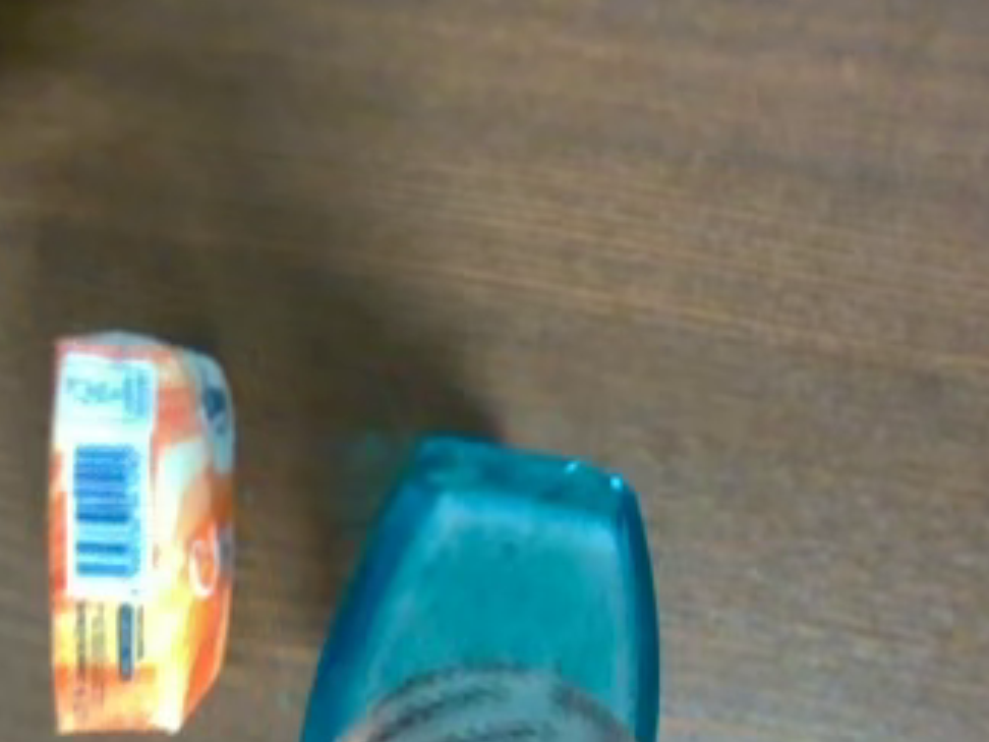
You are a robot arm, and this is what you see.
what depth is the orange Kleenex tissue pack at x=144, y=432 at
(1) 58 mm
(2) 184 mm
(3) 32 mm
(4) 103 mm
2
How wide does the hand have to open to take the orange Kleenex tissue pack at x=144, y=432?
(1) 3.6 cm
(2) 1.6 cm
1
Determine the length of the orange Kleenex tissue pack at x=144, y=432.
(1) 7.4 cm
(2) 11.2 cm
1
